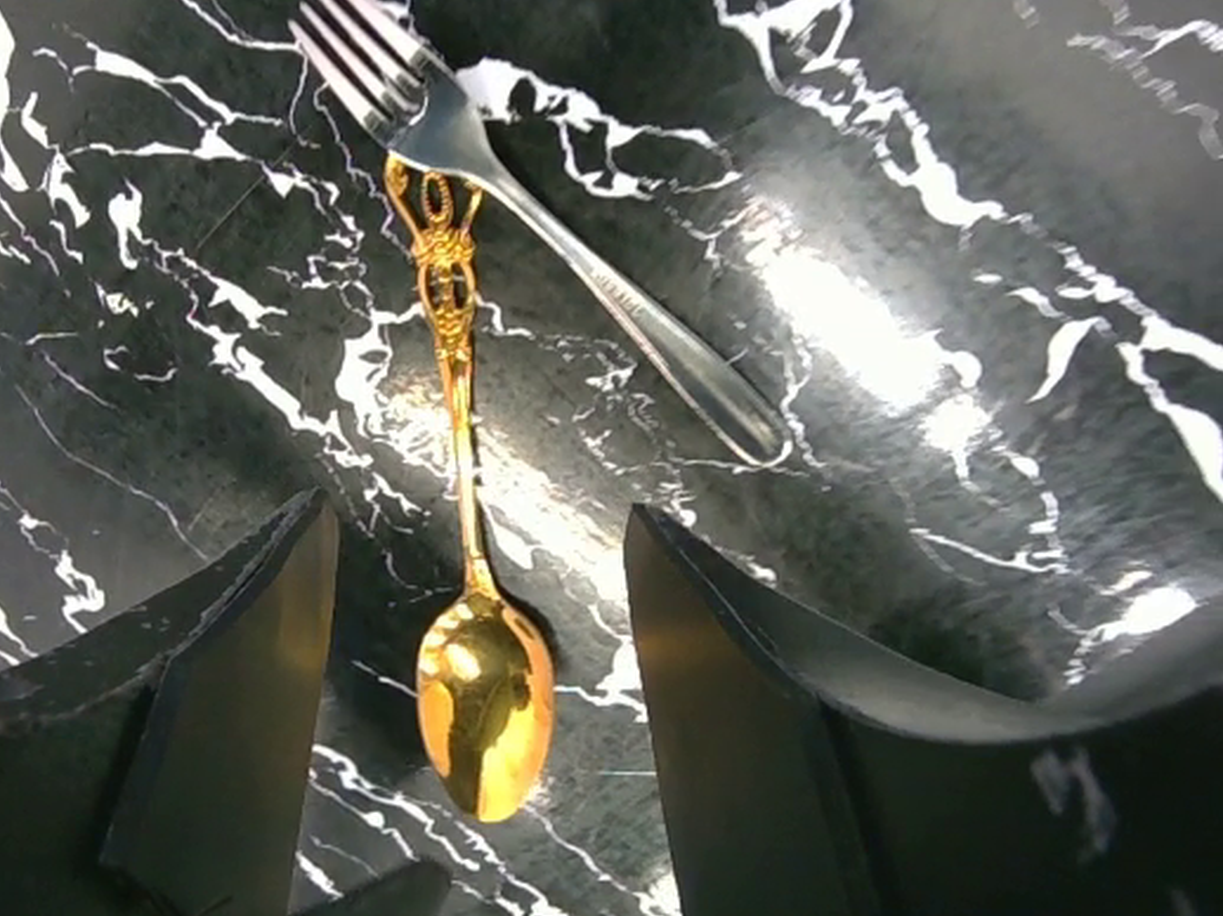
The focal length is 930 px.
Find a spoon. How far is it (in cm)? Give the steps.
Position in the image: (485, 681)
Opposite edges: (457, 223), (493, 820)
Size in the image = √((493 − 457)² + (820 − 223)²) = 598 px
Actual size ≈ 17.5 cm
Distance = focal length × actual size / size in the image = 930 × 17.5 / 598 = 27.2 cm
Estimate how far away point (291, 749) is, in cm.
12.2
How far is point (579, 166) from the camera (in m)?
0.231
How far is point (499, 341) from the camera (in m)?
0.252
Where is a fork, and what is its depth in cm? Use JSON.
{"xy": [381, 69], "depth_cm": 22.9}
